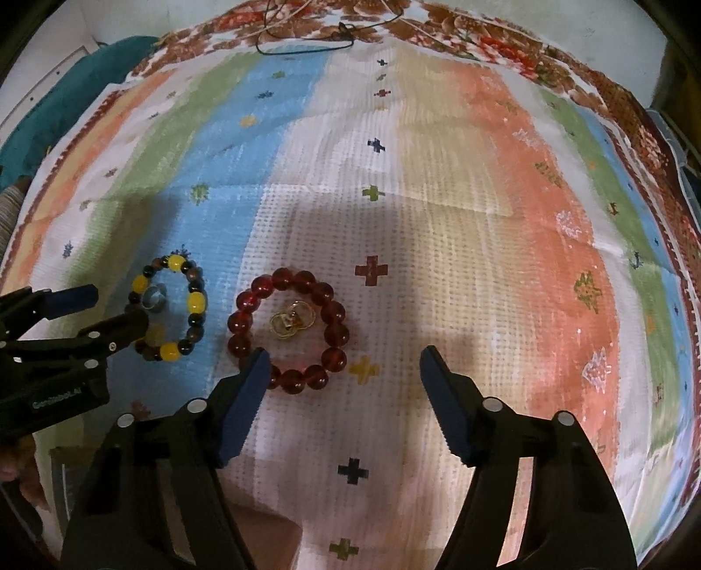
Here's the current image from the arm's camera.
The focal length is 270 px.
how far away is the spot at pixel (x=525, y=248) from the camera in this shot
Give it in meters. 0.17 meters.
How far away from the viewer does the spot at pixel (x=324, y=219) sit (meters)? 0.18 meters.
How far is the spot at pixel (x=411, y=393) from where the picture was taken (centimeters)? 13 centimeters.
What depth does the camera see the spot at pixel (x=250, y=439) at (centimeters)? 12 centimeters.
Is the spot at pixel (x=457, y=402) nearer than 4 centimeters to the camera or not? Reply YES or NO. NO.
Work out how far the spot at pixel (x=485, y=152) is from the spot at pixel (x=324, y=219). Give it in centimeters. 18 centimeters.
